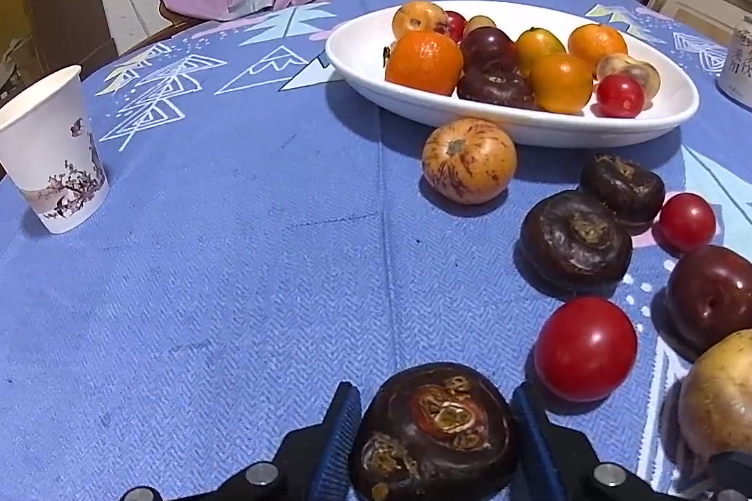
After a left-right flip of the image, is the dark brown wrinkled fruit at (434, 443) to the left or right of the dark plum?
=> right
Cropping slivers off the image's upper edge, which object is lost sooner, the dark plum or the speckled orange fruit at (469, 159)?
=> the speckled orange fruit
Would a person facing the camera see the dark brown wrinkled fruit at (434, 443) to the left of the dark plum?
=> no
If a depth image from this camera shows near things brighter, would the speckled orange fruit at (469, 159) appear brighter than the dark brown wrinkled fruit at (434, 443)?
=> no
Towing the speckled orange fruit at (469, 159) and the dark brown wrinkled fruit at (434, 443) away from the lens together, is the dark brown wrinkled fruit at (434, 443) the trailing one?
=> yes
